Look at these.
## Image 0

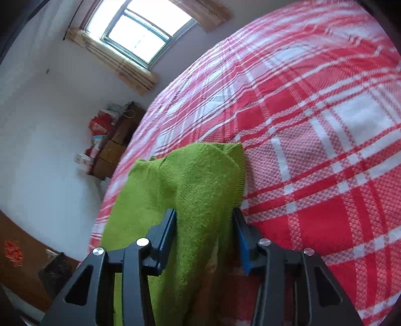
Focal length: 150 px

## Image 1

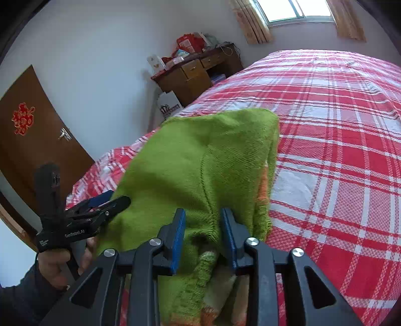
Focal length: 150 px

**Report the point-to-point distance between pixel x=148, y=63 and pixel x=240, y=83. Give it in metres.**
1.733 m

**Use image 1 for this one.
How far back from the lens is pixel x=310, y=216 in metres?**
0.104 m

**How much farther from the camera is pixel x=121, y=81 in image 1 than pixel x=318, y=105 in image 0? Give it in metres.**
1.261 m

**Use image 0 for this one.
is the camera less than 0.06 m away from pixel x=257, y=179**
no

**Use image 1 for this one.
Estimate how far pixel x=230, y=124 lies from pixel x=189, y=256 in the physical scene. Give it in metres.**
0.131 m

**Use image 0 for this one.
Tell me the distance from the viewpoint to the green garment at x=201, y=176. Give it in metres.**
0.117 m

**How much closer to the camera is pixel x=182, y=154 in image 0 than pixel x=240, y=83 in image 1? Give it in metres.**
0.235 m

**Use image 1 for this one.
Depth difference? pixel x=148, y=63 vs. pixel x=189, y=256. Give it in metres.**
1.370 m

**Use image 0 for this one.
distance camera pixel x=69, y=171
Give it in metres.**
1.500 m

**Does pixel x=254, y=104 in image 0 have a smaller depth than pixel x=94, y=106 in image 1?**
yes

